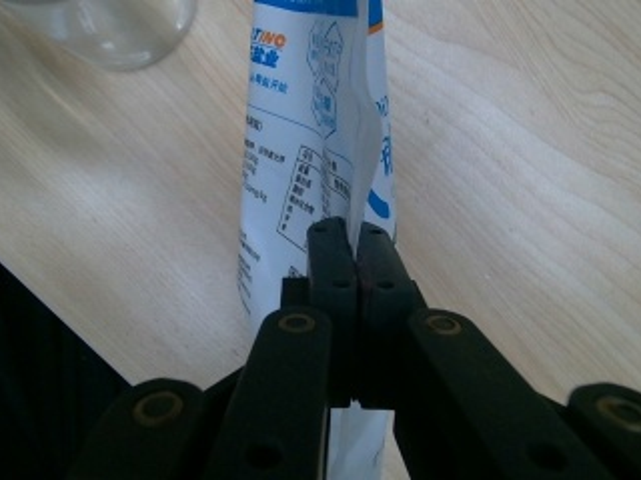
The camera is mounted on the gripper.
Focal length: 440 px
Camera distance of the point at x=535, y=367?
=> Roughly 24.6 centimeters from the viewpoint.
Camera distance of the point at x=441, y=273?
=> Roughly 23.9 centimeters from the viewpoint.
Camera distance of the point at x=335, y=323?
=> Roughly 8.1 centimeters from the viewpoint.
